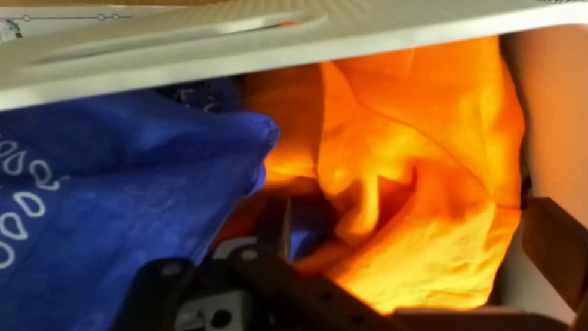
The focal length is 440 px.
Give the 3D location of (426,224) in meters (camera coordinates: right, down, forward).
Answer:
(0.054, 0.024, 0.175)

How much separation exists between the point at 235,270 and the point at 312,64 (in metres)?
0.087

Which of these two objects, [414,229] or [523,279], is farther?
[523,279]

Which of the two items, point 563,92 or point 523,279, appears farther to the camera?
point 523,279

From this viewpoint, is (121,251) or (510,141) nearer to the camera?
(121,251)

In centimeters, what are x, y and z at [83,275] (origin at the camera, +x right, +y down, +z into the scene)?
(-6.1, 3.2, 13.3)

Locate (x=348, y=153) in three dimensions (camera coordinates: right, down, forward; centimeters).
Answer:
(2.1, -0.4, 16.4)

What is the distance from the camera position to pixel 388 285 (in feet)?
0.638

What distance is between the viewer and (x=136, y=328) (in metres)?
0.091

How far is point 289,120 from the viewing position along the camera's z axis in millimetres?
170

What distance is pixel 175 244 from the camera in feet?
0.443

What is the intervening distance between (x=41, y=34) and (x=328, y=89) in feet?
0.566

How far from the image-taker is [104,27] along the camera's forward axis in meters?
0.217

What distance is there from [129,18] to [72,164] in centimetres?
12.1

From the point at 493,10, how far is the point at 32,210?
14.3cm

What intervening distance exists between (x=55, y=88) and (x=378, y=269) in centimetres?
13.6

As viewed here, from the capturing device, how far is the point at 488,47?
0.528ft

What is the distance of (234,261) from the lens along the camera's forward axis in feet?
0.378

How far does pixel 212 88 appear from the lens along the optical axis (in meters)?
0.165

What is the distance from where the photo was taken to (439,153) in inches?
6.66

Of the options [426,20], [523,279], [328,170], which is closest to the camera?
[426,20]

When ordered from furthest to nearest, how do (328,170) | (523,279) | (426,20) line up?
(523,279)
(328,170)
(426,20)

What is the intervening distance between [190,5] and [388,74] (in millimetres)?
131
